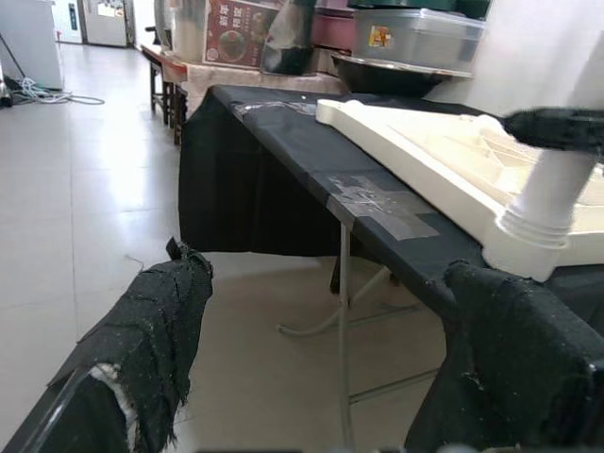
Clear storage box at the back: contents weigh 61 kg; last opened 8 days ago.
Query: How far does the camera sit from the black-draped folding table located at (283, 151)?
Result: 57.2 centimetres
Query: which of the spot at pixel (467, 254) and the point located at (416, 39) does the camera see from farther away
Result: the point located at (416, 39)
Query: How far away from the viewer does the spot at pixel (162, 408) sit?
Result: 7.2 centimetres
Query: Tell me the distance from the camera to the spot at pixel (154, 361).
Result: 6.8 centimetres
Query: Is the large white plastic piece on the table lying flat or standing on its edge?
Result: Lying flat
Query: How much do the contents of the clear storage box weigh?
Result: The contents of the clear storage box weigh 61 kg.
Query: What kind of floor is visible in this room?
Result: The floor is pale, smooth and shiny, with thin lines between its tiles.
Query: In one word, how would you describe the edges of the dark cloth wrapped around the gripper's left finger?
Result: Frayed
